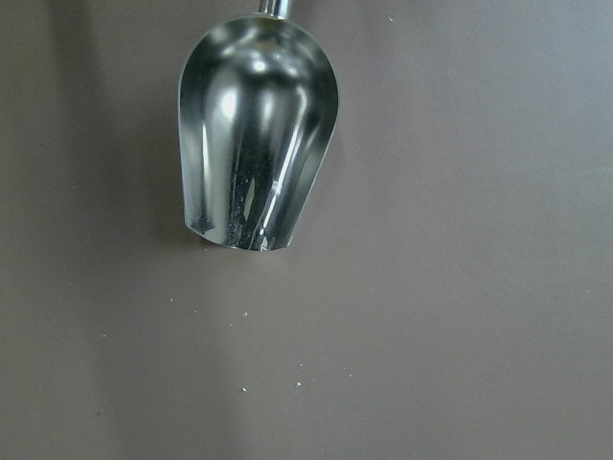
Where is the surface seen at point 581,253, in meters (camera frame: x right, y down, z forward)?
(0.198, 0.018, 0.319)

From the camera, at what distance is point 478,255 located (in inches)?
12.48

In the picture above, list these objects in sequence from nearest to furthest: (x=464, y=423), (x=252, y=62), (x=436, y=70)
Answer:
(x=252, y=62), (x=436, y=70), (x=464, y=423)

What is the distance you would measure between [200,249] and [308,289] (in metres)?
0.082

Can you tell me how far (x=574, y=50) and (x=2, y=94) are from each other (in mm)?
394

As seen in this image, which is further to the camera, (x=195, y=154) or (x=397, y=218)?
(x=397, y=218)

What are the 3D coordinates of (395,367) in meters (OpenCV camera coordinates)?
(0.064, 0.101, 0.323)

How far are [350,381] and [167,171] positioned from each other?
199 mm

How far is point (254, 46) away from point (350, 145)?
0.091 meters

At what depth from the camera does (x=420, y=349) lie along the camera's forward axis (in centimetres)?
32.2

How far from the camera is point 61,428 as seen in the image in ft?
1.051

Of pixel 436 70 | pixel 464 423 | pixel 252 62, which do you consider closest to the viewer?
pixel 252 62

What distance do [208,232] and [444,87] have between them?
0.190 m

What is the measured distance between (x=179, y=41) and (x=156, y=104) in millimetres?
45

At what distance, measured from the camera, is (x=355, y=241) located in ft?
1.031

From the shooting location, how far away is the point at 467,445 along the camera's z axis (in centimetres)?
32.9

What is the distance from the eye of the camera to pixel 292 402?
323 millimetres

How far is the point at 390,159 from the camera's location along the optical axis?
0.310 meters

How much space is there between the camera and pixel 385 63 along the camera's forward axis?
0.304m

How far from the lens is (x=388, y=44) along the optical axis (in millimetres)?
303

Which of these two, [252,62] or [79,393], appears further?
[79,393]

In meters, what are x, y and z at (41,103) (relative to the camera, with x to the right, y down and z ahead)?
(-0.181, -0.085, 0.301)
